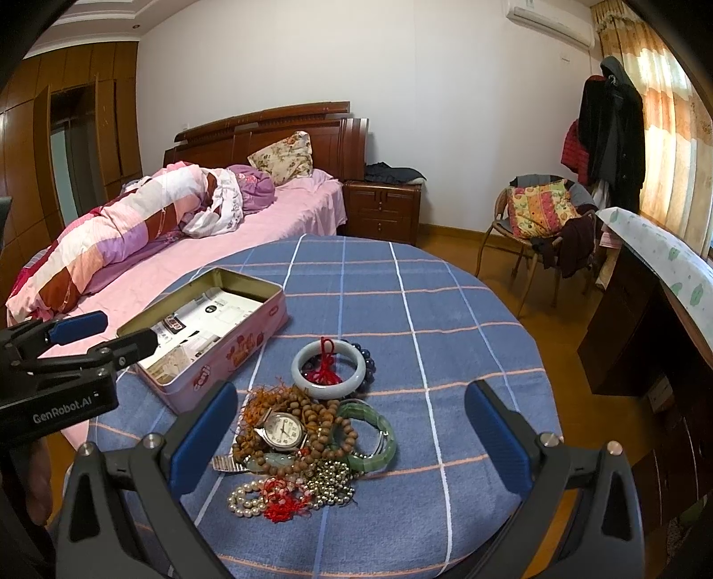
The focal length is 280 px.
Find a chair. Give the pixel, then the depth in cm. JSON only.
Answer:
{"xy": [502, 202], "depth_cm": 132.5}

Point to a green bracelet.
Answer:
(383, 441)

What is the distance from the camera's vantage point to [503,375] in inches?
10.23

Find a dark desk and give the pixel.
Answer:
[646,311]

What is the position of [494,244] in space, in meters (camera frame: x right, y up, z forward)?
(1.225, 0.505, 2.010)

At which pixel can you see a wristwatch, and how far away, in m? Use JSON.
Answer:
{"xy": [281, 430], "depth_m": 0.208}

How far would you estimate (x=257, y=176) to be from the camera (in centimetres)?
132.2

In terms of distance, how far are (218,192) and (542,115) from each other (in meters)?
2.35

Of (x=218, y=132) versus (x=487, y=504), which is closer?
(x=487, y=504)

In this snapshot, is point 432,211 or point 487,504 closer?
point 487,504

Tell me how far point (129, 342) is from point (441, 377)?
0.922 feet

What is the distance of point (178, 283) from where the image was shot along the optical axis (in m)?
0.43

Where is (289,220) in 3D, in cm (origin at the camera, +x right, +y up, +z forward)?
(-26.4, 38.4, 118.4)

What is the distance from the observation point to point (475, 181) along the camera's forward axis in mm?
1844

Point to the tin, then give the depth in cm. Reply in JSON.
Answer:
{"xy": [232, 352], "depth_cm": 27.6}

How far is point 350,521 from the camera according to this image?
0.506ft

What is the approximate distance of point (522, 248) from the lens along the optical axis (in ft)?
4.95

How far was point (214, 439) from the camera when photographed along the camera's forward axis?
83 mm

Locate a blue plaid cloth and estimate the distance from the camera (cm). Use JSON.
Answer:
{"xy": [446, 311], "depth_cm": 36.5}

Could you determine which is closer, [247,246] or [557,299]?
[247,246]

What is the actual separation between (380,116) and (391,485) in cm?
222.5

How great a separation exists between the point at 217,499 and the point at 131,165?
3.58m

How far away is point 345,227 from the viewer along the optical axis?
1.92 m
